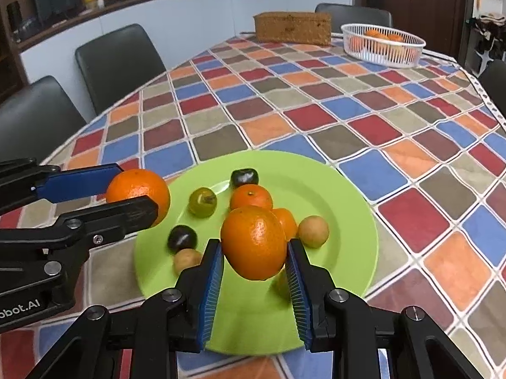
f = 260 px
Next: the wicker box or the tan round fruit at <312, 230>, which is closer to the camera?
the tan round fruit
will need to grip the orange at <251, 234>, how wide is it
(in millimeters)
29 mm
What distance is the orange at <251, 234> from the camera at? (in millimeters)
109 mm
